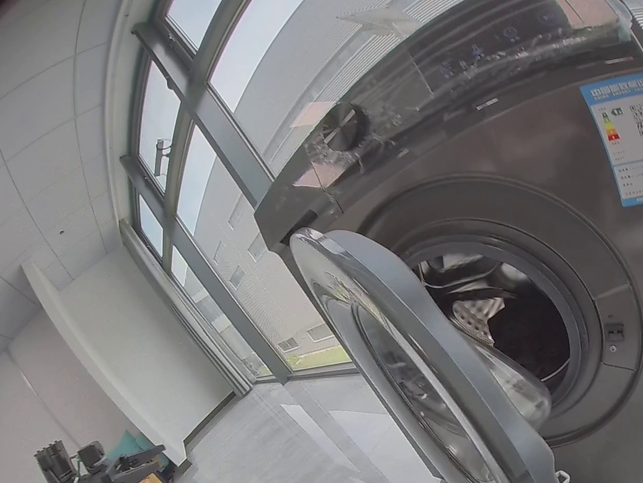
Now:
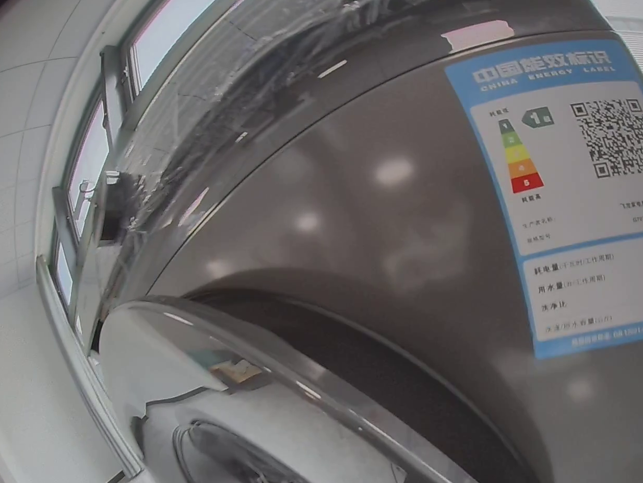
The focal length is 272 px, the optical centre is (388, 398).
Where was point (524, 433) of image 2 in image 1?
[620, 244]
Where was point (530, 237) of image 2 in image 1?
[614, 155]
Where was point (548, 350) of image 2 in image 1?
[626, 202]
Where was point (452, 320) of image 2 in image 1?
[585, 188]
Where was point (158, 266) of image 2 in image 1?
[398, 161]
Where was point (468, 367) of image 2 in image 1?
[592, 210]
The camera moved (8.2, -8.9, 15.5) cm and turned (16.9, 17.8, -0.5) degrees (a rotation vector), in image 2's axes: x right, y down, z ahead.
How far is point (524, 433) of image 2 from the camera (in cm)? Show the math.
Match in image 1: (620, 244)
Lens distortion: too large to triangulate
Depth by eye ≈ 11.5 cm
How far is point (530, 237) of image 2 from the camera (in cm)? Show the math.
Match in image 1: (614, 155)
Lens distortion: too large to triangulate
Depth by eye ≈ 7.7 cm
